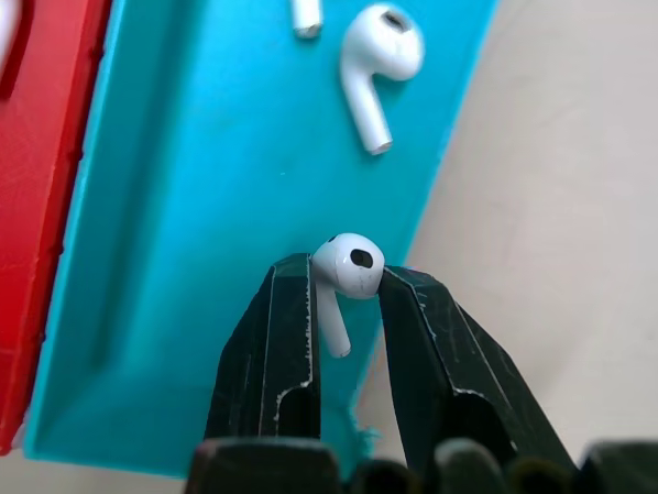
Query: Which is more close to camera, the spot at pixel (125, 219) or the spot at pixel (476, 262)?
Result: Pretty sure it's the spot at pixel (125, 219).
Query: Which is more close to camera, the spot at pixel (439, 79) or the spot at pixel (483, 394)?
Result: Pretty sure it's the spot at pixel (483, 394).
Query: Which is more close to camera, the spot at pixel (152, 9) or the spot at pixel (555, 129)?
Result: Pretty sure it's the spot at pixel (152, 9).
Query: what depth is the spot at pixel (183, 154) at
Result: I'd estimate 10.2 cm.
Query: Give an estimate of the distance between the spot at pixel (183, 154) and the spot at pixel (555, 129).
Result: My estimate is 9.9 cm.
